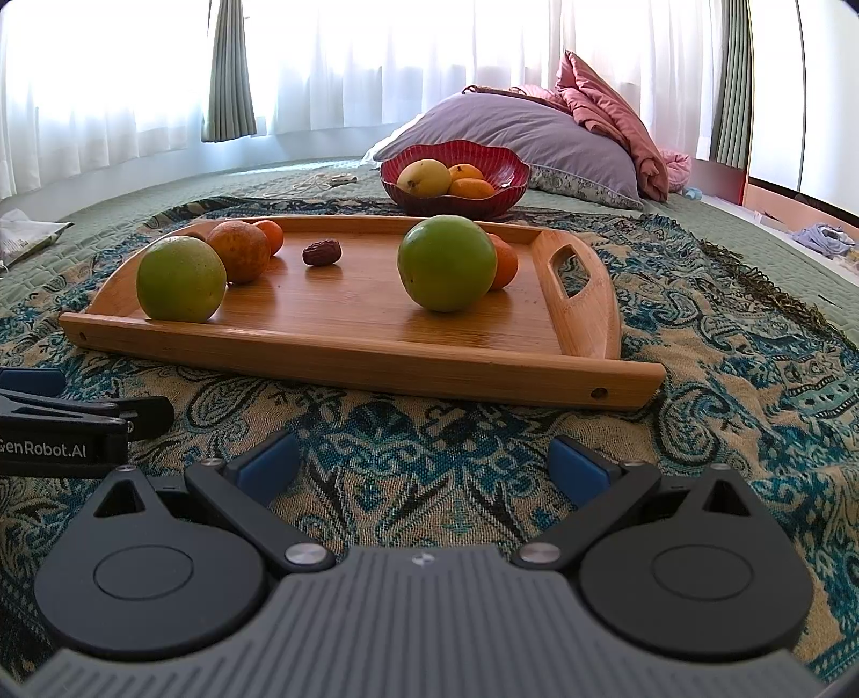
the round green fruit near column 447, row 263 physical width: 5.8 centimetres
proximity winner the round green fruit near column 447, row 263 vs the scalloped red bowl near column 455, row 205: The round green fruit
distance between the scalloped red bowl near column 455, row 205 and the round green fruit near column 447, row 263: 29.7 centimetres
